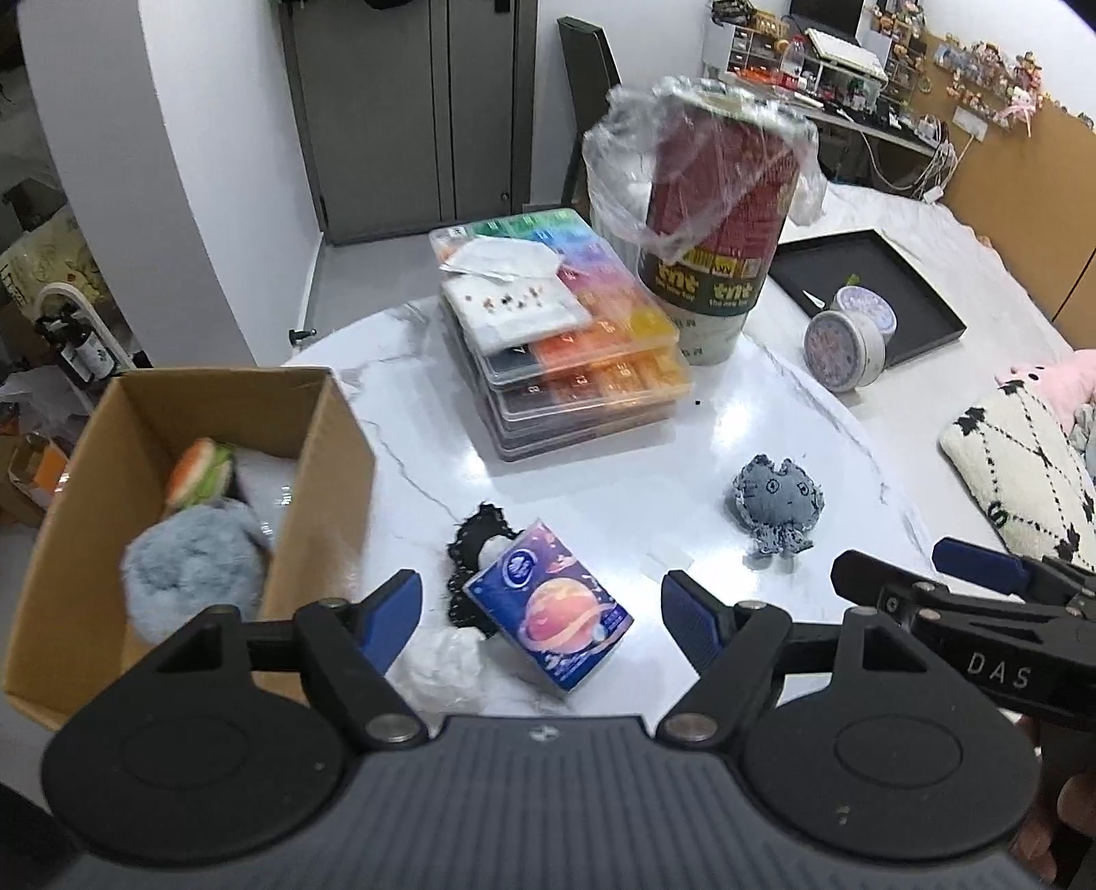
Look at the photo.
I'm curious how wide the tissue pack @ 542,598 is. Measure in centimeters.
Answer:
7.3 centimetres.
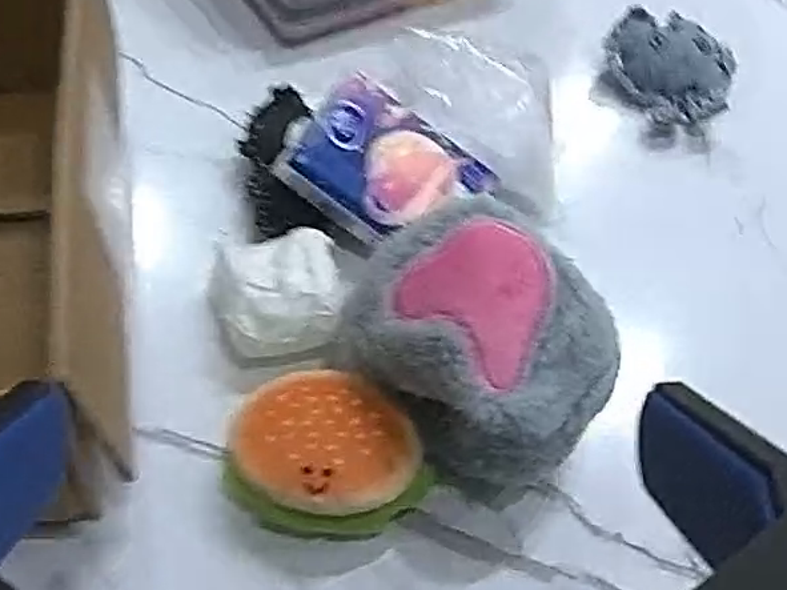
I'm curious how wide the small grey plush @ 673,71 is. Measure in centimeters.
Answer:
6.4 centimetres.
